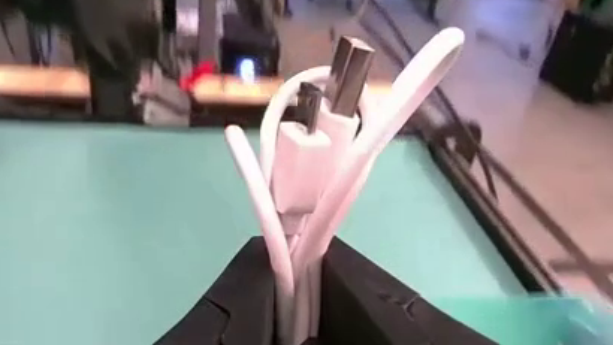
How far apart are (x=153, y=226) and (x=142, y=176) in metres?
0.07

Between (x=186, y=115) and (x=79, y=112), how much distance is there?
0.389 ft

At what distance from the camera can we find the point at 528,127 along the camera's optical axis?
2745 millimetres

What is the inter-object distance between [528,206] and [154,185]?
1.94 m

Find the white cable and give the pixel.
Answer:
(308, 139)

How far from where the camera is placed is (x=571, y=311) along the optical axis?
0.31 metres

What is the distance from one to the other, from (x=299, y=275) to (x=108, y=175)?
1.315ft

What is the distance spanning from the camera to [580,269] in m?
1.78

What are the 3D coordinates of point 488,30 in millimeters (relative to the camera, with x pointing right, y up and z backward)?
(1423, 1124, -4019)

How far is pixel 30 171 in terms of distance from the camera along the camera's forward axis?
44.0cm

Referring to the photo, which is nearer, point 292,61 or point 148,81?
point 148,81

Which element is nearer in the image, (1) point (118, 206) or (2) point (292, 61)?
(1) point (118, 206)

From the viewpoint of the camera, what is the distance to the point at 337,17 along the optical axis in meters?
3.93

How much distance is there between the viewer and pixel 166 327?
1.053 feet

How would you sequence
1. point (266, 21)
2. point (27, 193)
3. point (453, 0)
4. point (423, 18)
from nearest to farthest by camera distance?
1. point (266, 21)
2. point (27, 193)
3. point (423, 18)
4. point (453, 0)

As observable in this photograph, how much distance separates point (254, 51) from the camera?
6.233 feet

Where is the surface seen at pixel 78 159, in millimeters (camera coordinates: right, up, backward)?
(-229, 14, -468)

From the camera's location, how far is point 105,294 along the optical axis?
335 mm
